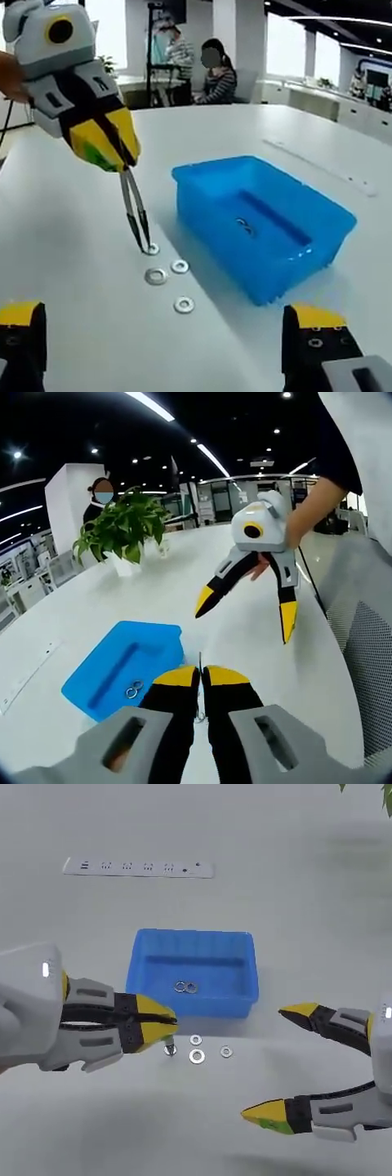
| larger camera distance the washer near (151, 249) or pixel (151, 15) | pixel (151, 15) |
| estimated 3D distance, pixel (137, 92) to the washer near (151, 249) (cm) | 243.2 |
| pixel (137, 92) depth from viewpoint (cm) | 232.4 |
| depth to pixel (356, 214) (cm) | 30.3 |
